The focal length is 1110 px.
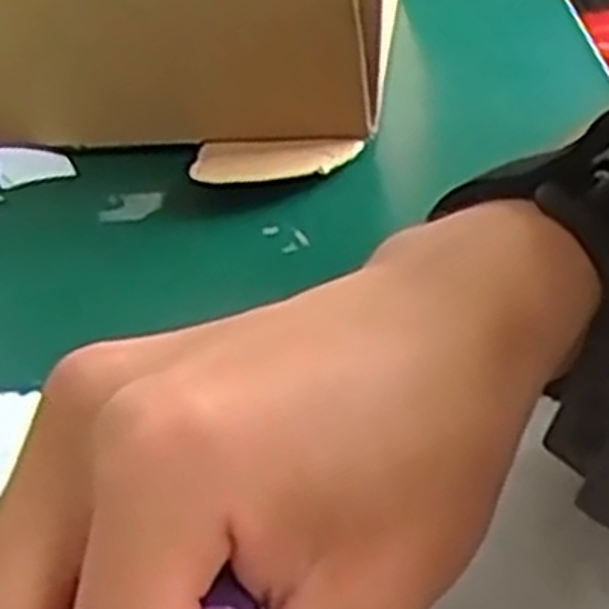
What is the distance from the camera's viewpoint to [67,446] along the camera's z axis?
7.22 inches

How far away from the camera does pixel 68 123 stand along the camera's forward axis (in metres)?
0.46

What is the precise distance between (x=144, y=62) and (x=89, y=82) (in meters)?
0.03

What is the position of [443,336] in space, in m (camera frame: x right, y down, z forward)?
(0.025, 0.006, 0.203)

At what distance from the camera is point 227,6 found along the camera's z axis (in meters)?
0.43

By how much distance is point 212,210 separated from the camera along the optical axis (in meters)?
0.42

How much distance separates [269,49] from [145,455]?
297 millimetres

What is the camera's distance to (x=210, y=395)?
17.4 centimetres

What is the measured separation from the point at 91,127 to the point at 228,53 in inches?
2.70

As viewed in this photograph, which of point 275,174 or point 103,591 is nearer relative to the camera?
point 103,591

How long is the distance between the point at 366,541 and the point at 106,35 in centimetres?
30.0

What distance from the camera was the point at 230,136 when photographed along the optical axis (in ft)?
1.52

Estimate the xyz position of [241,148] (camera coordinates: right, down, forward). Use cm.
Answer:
(-2.6, -6.4, 45.9)

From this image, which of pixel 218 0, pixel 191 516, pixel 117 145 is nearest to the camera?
pixel 191 516

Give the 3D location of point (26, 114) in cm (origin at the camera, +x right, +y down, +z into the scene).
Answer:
(-11.1, -7.7, 46.0)

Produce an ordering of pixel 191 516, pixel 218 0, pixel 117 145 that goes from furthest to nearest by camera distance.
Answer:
pixel 117 145
pixel 218 0
pixel 191 516

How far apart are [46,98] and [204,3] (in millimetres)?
76

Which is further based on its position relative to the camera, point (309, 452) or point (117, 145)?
point (117, 145)

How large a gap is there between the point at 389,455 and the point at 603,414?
0.08 metres

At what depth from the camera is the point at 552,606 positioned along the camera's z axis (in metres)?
0.25

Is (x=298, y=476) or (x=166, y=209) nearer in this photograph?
(x=298, y=476)

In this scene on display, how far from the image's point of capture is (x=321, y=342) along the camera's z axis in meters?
0.20

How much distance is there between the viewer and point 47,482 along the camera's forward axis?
18.5cm
